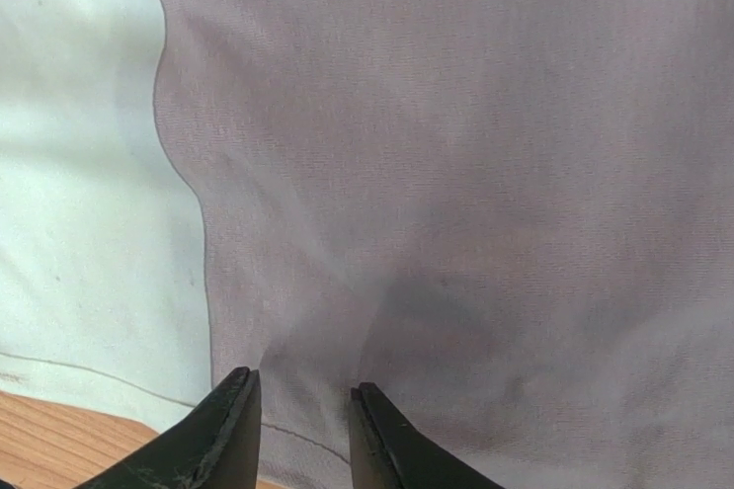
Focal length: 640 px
Prompt: Tell me how much farther the gripper must advance to line up with the cloth located at [537, 195]. Reply in plain English.
Response: 0.02 metres or so.

Prompt: Say whether the arm needs to shift left or right to align with the cloth located at [537, 195]. Reply in plain English.
Response: My answer: right.

